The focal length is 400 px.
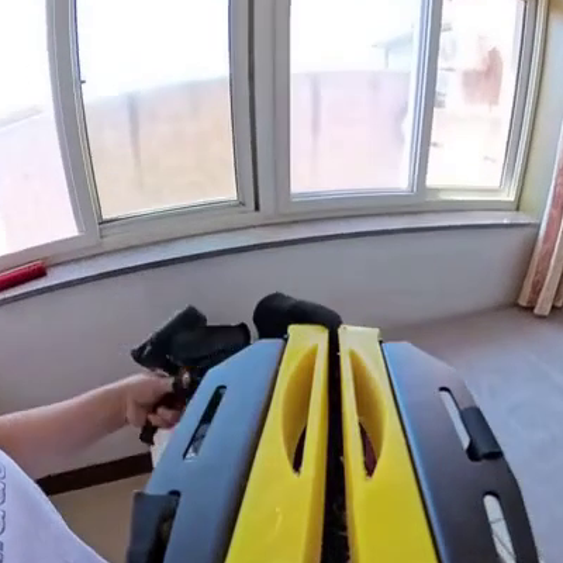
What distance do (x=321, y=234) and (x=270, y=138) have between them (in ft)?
1.295

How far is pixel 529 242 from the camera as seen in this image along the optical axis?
5.657 ft

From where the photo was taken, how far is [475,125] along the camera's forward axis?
1693mm

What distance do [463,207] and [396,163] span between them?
15.72 inches

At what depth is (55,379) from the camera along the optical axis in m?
1.354

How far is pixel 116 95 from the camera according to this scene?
1270mm

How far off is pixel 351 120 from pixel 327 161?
0.190m

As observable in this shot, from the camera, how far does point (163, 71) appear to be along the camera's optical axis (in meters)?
1.280

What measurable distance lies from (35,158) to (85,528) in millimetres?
1470

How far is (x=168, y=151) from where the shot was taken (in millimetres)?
1404

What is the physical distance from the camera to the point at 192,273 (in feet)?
4.465

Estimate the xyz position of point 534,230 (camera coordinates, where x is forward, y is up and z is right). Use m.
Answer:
(1.702, 0.309, 1.210)

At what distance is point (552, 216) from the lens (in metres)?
1.580

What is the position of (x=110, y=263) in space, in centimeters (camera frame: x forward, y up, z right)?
(131.4, 7.9, -58.1)

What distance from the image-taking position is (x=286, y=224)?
60.11 inches

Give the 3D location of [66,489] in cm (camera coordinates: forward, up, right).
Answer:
(156.5, -89.9, -105.8)

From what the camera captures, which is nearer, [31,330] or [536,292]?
[31,330]

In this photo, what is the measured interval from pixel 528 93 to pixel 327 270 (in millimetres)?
1362

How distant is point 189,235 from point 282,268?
36.5cm
